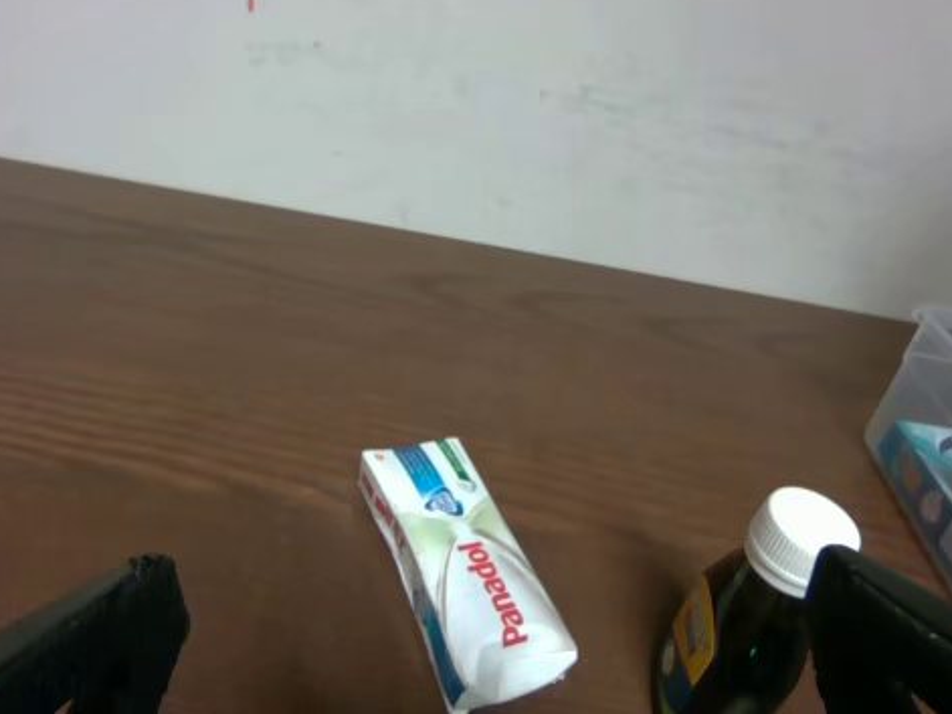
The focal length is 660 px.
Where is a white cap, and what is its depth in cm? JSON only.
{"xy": [801, 522], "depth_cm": 20.6}
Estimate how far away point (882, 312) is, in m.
0.64
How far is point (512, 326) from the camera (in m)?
0.50
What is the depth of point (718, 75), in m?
0.53
